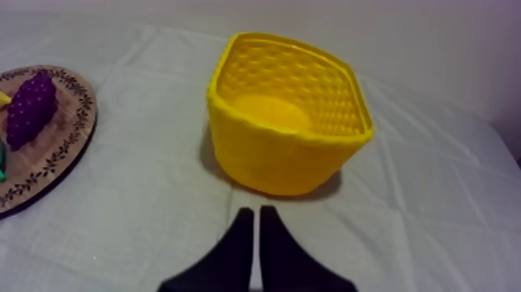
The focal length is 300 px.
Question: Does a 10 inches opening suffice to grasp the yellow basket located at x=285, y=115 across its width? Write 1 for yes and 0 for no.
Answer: 1

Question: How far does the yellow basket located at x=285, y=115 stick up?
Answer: 4.2 inches.

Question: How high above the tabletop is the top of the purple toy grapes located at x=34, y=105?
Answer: 1.9 inches.

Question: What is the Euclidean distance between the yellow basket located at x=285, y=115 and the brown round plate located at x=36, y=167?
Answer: 14.1 inches.

